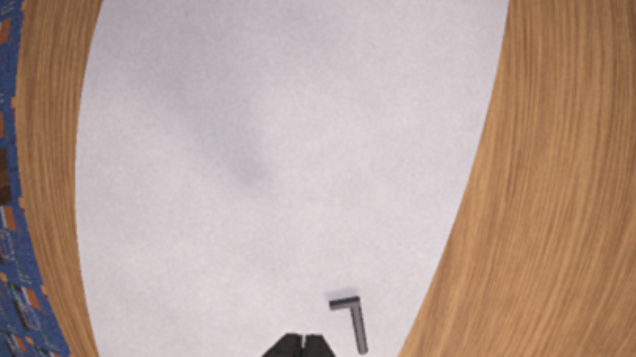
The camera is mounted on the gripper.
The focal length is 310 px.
- Looking at the image, how far left or right of the fingertips is the hex key? Answer in a sentence.
- Centering the tool tip on the hex key calls for a sideways translation of 22 mm to the right.
- Point 433,169 — left of the gripper or not?
- No
- how do i move the hand so it points straight at point 336,69, left/right and up/down
Answer in a sentence.
- Aligning the claw with point 336,69 in the gripper's frame takes 12 mm to the right and 101 mm up.
- how far is point 290,226 away from the gripper tips
Tell me briefly.
- The distance from the fingertips to point 290,226 is 56 mm.
- wrist view, how much up or down to line the jaws with point 433,169? Answer in a sentence.
- Measured in the wrist cam image, point 433,169's vertical distance from the end effector's aim line is 57 mm up.
- Robot, how far forward along the gripper's axis is the hex key from your fingertips? Answer in a sentence.
- Along the gripper's pointing direction, the hex key lies ahead of the fingertips by 42 mm.
